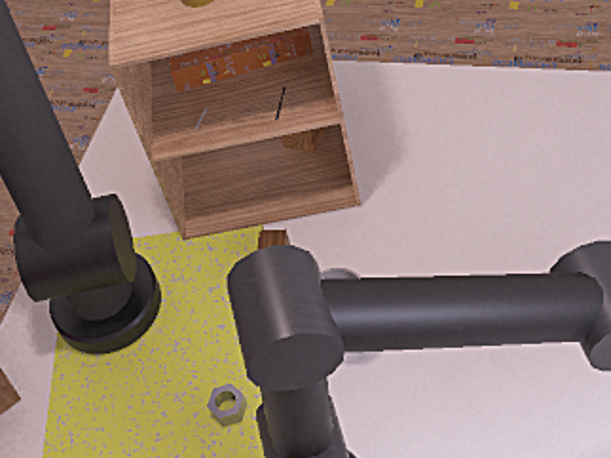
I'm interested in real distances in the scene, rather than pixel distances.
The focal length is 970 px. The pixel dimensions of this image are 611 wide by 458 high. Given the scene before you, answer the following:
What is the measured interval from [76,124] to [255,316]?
82.42 inches

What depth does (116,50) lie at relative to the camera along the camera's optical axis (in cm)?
106.8

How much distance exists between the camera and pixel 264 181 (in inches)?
53.04

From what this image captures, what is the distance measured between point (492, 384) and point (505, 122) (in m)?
0.39

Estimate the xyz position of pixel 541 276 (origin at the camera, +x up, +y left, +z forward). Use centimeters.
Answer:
(-3.9, -20.2, 87.5)

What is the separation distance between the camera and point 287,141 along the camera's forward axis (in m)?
1.36

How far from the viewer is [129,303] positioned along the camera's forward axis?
1.22 meters

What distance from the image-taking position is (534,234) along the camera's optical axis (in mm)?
1237

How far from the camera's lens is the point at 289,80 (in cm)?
122.6

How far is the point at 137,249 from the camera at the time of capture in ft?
4.32

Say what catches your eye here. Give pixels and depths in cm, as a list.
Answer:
- box (238,57): 122.5 cm

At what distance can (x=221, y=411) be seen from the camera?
113.4cm

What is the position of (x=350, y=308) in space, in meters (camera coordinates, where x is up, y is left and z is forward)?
(-0.062, -0.035, 0.790)
